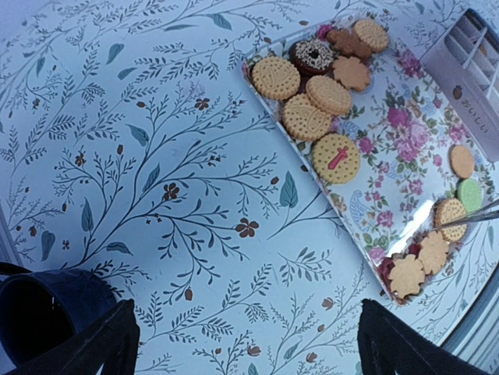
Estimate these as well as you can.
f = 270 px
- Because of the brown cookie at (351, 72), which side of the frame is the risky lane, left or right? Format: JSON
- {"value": "right"}
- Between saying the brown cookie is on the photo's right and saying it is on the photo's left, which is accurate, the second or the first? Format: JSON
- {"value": "the first"}
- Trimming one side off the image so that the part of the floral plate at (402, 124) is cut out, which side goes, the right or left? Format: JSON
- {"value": "right"}
